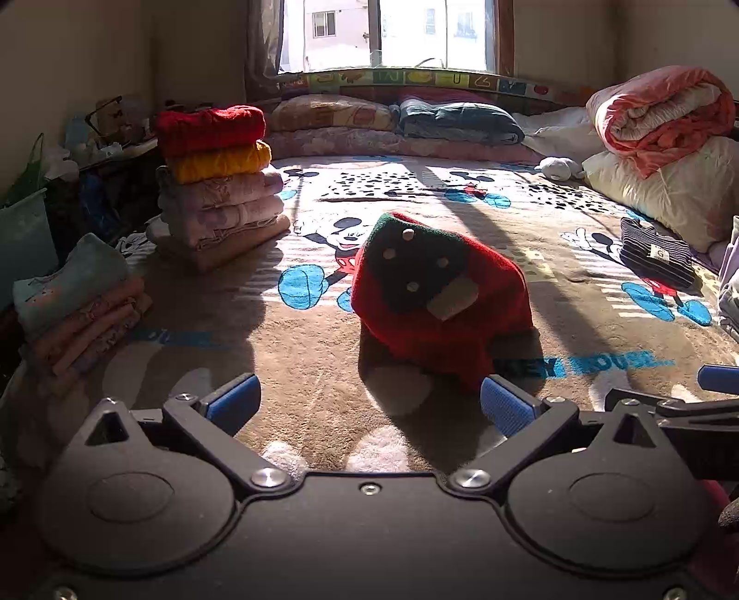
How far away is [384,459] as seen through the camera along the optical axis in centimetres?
28.8

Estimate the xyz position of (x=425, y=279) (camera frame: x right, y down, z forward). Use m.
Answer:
(0.059, -0.020, 0.378)

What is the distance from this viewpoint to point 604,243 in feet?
2.163

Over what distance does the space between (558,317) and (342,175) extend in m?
0.867

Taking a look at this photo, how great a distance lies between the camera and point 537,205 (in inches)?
33.43

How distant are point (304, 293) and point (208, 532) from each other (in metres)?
0.466

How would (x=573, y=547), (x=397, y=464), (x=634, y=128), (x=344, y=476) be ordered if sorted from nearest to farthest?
(x=573, y=547) → (x=344, y=476) → (x=397, y=464) → (x=634, y=128)

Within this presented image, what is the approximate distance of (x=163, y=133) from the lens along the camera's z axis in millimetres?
435

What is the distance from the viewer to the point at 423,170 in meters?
1.141

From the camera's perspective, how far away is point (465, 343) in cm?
35.5

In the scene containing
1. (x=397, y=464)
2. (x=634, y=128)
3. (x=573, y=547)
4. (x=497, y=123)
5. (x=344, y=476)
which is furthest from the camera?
(x=497, y=123)

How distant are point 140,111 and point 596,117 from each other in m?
2.265

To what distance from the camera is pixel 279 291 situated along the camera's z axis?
19.99 inches

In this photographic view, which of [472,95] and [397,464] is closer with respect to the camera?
[397,464]

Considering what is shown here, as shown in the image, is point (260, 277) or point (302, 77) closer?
point (260, 277)

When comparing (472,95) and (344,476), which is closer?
(344,476)

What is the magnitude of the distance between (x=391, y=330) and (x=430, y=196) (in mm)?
613

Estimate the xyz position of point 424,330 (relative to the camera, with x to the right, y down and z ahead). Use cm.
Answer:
(5.5, 3.4, 35.7)

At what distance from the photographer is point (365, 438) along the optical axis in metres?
0.306

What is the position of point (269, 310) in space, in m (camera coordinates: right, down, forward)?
(-0.142, 0.018, 0.465)

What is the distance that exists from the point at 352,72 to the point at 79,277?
5.619 feet

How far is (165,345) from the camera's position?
40.4 centimetres

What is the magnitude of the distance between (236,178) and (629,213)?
1.084m
